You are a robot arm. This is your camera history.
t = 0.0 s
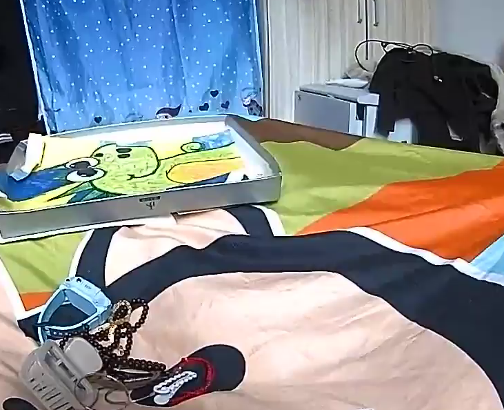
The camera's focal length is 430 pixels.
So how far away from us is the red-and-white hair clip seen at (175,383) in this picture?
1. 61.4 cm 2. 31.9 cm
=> 2
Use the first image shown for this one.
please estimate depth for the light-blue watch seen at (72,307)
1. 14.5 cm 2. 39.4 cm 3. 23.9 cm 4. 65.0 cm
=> 2
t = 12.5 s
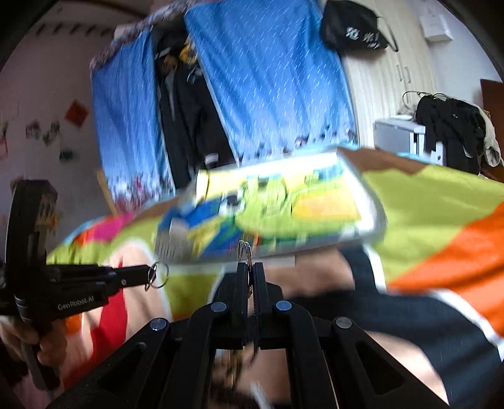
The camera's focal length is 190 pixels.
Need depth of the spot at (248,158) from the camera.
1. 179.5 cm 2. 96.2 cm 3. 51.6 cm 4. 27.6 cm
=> 2
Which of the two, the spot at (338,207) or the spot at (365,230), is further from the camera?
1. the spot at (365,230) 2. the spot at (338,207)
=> 2
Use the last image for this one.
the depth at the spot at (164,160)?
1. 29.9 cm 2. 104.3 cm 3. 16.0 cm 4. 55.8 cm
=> 2
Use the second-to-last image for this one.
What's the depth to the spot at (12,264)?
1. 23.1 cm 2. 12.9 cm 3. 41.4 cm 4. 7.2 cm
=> 3
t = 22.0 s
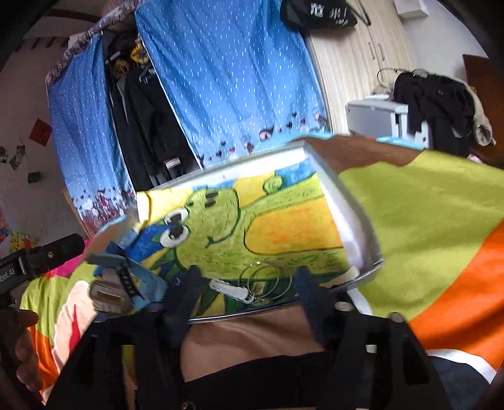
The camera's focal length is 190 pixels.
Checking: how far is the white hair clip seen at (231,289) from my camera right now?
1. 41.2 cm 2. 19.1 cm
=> 2
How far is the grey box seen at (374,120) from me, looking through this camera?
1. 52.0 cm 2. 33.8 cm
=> 1
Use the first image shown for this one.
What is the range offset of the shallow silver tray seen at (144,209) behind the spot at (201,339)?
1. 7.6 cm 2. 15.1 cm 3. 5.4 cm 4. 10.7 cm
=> 4
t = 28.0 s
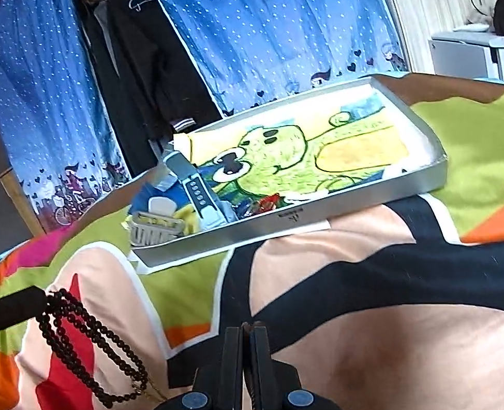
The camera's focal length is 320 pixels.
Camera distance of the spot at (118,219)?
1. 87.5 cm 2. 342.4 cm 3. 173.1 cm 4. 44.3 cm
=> 4
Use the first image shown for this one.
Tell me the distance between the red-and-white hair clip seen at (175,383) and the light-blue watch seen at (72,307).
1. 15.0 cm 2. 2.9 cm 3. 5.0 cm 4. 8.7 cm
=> 1
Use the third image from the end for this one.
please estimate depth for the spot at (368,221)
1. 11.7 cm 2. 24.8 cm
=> 2
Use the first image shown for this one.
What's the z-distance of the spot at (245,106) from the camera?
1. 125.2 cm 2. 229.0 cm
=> 1
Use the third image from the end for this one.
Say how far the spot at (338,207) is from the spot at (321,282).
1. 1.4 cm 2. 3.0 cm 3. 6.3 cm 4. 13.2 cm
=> 4
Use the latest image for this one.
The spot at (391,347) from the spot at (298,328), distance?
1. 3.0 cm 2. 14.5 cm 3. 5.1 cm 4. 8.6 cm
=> 4
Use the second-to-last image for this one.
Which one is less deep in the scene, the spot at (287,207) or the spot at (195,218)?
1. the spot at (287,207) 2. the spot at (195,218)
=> 1
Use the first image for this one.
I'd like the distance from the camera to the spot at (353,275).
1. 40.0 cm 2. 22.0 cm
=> 1
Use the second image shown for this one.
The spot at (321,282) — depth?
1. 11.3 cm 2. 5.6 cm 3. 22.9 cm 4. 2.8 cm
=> 3
